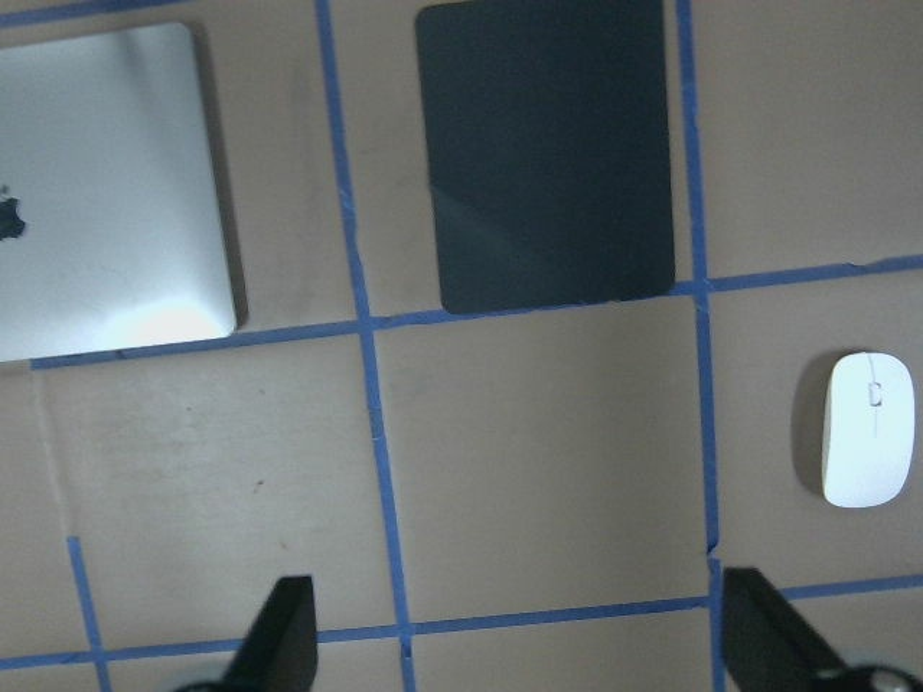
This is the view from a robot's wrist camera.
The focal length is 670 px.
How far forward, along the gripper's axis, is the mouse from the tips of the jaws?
approximately 29.5 centimetres
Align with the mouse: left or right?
right
